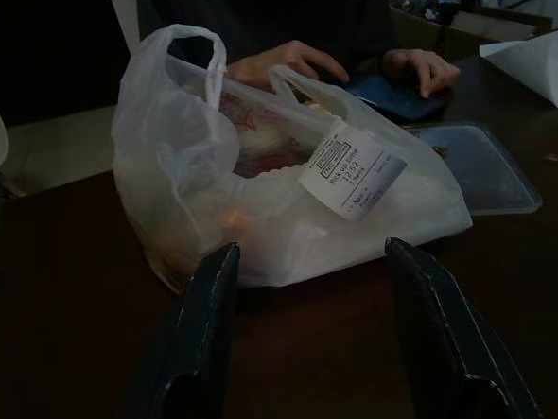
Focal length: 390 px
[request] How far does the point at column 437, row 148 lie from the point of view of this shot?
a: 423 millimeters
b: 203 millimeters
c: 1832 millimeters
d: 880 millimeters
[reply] a
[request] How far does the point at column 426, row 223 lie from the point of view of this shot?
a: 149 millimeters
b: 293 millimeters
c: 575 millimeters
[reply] b
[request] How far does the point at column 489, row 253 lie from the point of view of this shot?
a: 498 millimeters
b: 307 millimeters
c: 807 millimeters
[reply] b
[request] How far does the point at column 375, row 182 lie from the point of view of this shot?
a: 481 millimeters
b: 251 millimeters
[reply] b
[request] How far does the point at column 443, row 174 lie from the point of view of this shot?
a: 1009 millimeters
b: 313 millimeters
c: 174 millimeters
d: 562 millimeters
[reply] b
